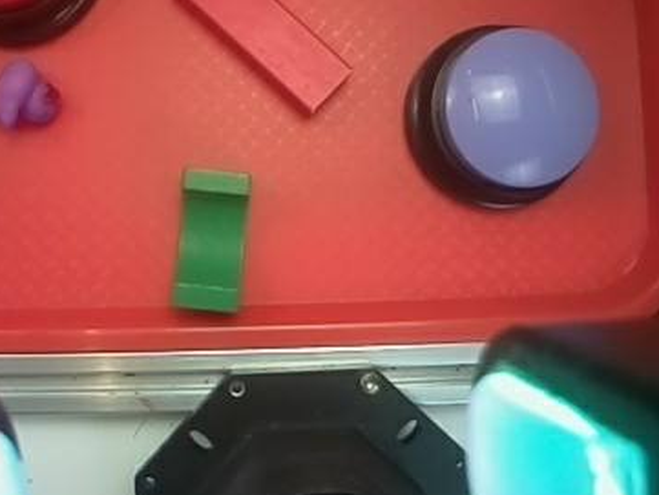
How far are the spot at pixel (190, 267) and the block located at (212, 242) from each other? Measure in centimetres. about 1.5cm
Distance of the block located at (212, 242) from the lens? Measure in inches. about 10.6in
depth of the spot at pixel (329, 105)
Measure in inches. about 11.5in
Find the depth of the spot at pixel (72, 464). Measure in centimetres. about 27.2cm
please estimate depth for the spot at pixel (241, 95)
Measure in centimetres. about 28.7cm
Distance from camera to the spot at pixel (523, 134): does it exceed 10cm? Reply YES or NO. YES
